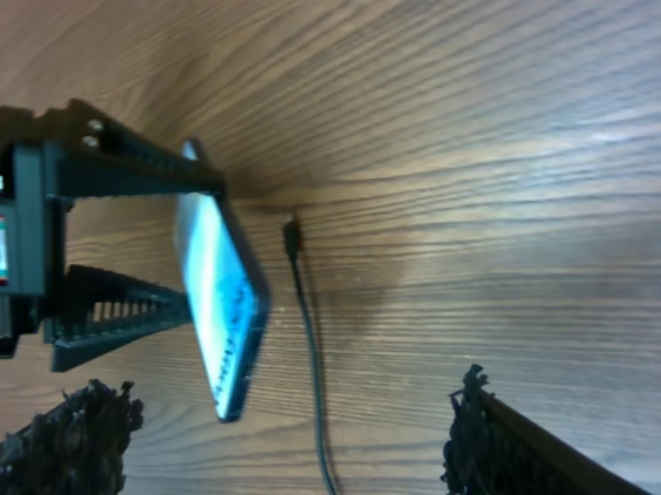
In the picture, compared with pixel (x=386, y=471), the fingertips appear higher.
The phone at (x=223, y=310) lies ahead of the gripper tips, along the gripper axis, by 0.094 m.
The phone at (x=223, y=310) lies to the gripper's left.
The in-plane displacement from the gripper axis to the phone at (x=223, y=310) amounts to 0.031 m left and 0.035 m down.
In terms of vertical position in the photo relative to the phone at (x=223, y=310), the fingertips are further down.
